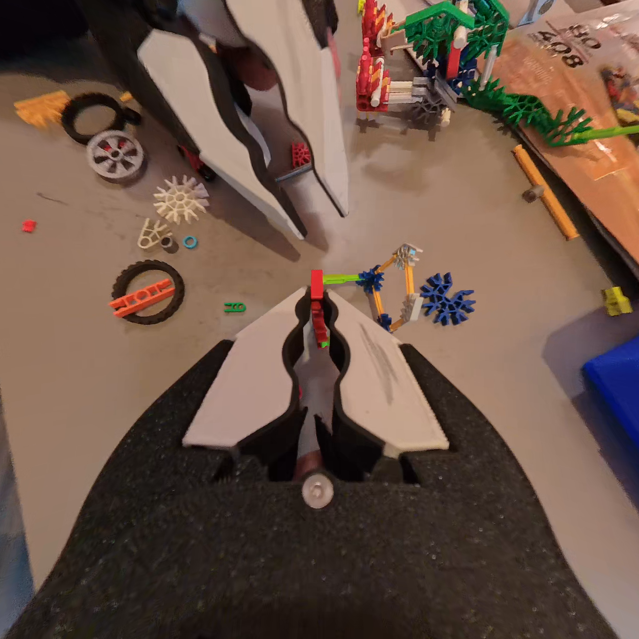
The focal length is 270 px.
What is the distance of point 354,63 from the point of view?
0.773 ft

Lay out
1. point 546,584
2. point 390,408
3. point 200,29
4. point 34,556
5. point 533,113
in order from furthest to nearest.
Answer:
point 533,113 > point 34,556 > point 200,29 > point 390,408 > point 546,584

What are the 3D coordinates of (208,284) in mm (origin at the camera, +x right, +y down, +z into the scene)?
(-78, -25, 188)

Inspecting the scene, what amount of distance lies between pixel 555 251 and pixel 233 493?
0.26m

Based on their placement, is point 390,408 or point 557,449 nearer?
point 390,408

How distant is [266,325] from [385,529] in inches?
2.92

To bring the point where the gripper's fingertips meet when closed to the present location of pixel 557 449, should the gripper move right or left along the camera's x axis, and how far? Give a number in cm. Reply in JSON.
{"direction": "right", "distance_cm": 15.0}

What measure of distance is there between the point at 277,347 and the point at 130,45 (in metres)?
0.14

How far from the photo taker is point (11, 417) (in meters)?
0.17

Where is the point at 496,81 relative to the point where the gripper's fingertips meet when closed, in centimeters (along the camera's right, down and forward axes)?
(13.6, -16.8, 5.4)

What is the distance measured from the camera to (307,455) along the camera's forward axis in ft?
0.54

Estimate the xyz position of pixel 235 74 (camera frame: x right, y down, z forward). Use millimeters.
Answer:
(-49, -142, 155)

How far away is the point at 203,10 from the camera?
0.12m

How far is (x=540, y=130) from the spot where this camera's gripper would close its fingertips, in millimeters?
223

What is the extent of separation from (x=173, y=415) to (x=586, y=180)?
295mm

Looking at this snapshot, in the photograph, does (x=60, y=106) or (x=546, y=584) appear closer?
(x=546, y=584)

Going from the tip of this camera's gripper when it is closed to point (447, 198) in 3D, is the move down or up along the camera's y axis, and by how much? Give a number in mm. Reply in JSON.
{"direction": "up", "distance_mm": 80}

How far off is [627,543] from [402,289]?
20.0 centimetres

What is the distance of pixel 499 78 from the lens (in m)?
0.22

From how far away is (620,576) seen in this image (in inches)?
6.10

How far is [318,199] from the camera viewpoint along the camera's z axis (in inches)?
8.09

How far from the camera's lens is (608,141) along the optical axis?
0.20 metres

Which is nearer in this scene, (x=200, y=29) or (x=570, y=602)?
(x=570, y=602)

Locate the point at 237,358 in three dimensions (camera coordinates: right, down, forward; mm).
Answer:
(-27, 13, 88)

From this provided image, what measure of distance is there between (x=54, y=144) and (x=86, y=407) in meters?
0.20

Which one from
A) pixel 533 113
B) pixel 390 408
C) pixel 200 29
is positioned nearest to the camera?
pixel 390 408

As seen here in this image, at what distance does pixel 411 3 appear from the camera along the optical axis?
0.816 ft
